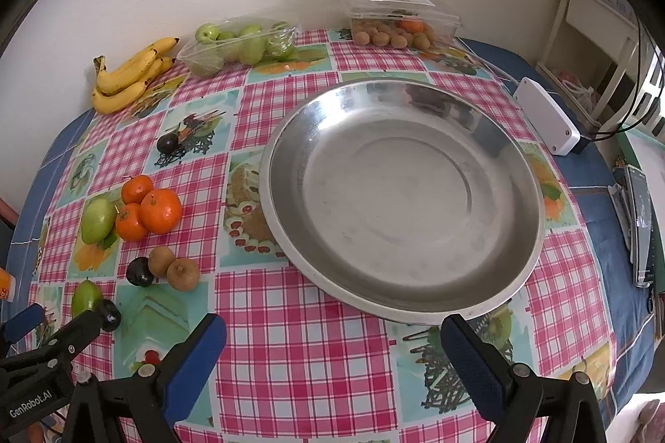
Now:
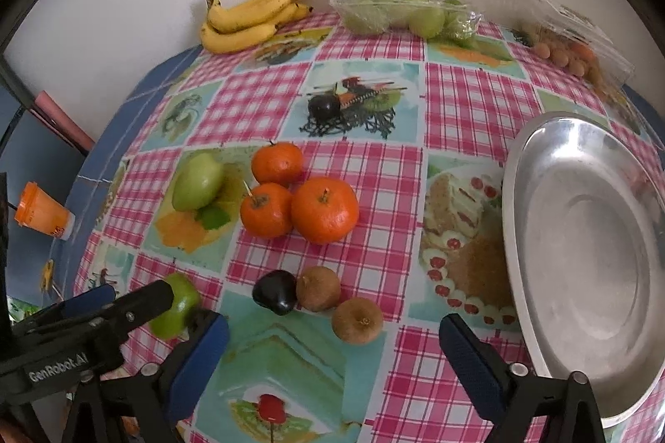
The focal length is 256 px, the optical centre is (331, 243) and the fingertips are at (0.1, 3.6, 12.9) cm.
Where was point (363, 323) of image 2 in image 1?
[179, 270]
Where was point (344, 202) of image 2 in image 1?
[168, 201]
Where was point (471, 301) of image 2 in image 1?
[263, 244]
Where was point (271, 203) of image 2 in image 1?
[130, 215]
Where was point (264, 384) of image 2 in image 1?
[145, 343]
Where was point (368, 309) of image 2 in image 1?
[184, 261]
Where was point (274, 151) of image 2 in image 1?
[132, 181]
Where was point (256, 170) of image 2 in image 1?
[124, 197]
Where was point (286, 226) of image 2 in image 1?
[142, 229]
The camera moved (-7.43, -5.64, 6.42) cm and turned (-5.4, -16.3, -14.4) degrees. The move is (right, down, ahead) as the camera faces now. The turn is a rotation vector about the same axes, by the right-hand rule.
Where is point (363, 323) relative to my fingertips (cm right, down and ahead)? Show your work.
Same point in image 1: (179, 270)
Lens distortion: large, but it has little effect on this depth
Corrected for the turn = (179, 270) rotated by (5.4, 16.3, 14.4) degrees = (266, 218)
Shift in y = 218 - 323 = -105 px
Pixels from centre = 218 - 243 = -25 px
Depth = (focal length * move down - pixels from centre * move ahead) / shift = (256 * (-5.64) - (-25) * 6.42) / (-105) = (-1443.84 - (-160.5)) / (-105) = -1283.34 / (-105) = 12.2 cm
Right of the camera ≈ 1.6 cm
Down from the camera ≈ 4.0 cm
From the fingertips = (right, down, depth) - fingertips = (1.6, 4.0, 12.2) - (0.1, 3.6, 12.9) = (1.5, 0.4, -0.7) cm
Would closing now pinch that exact spot? yes
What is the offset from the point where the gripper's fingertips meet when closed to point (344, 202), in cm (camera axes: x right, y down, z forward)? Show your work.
Same point in image 1: (168, 201)
Lens distortion: too large to triangulate
Depth by eye ≈ 13.5 cm
Right of the camera = (x - centre x) * depth / focal length = (344 - 331) * 13.5 / 256 = 0.7 cm
Down from the camera = (y - centre y) * depth / focal length = (202 - 243) * 13.5 / 256 = -2.2 cm
From the fingertips = (right, down, depth) - fingertips = (0.7, -2.2, 13.5) - (0.1, 3.6, 12.9) = (0.6, -5.8, 0.6) cm
Would closing now pinch that exact spot? no
